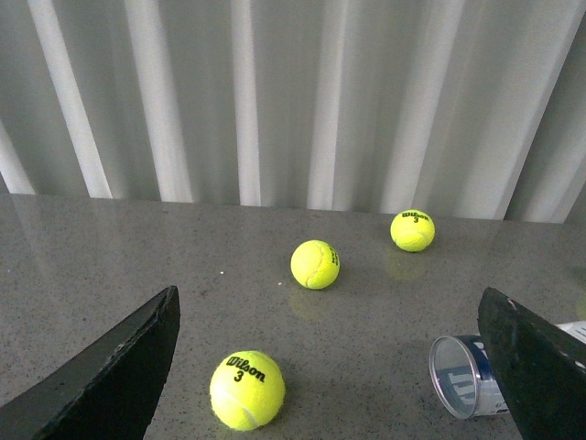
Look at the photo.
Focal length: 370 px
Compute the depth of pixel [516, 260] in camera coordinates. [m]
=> 0.605 metres
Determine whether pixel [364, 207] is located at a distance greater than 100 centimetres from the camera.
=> no
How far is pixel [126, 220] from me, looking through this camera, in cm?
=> 63.9 centimetres
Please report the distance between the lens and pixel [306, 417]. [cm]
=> 35.0 centimetres
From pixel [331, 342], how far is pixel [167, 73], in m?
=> 0.475 metres
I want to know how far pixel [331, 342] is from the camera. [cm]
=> 43.2 centimetres
